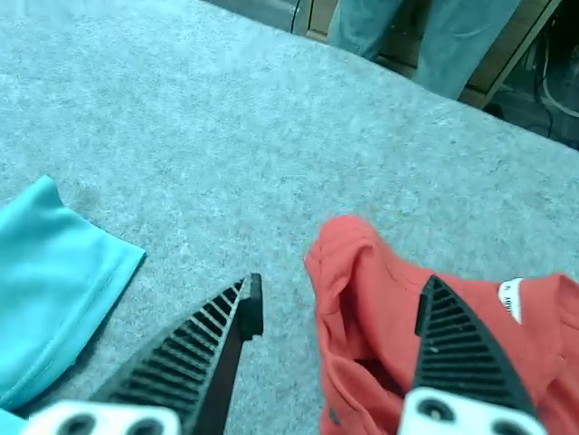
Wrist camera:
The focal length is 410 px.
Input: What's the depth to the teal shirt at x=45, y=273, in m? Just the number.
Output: 0.228
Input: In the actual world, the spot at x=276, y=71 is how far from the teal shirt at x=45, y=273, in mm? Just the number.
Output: 220
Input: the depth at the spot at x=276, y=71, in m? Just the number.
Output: 0.333
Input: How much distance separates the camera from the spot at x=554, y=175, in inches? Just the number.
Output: 12.2
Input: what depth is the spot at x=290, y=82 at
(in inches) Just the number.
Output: 13.0
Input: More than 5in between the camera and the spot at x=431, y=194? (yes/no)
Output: Yes.
